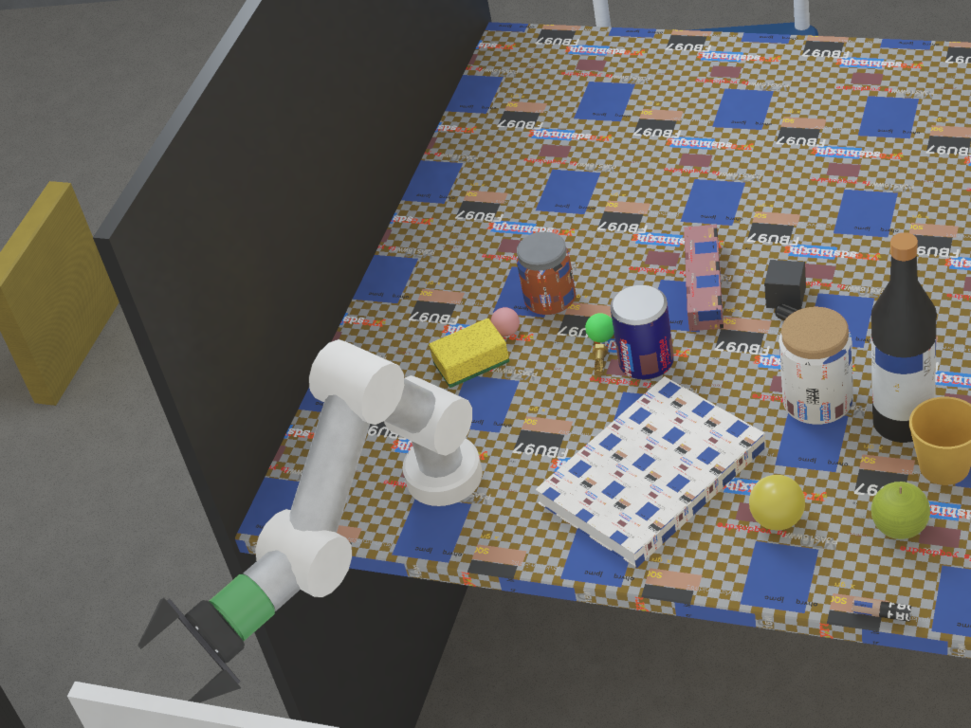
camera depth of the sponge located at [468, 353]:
2.5 metres
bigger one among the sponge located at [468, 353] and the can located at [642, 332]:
the can
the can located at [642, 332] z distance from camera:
2.4 metres
